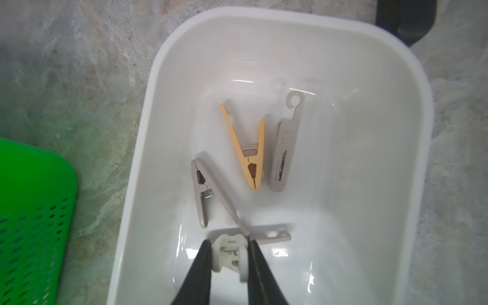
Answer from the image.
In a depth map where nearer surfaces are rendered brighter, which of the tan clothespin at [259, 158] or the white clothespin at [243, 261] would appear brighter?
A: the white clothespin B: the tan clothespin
A
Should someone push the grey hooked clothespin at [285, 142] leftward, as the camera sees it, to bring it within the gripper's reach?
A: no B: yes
B
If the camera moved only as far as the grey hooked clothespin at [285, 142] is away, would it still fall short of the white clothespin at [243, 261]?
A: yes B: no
B
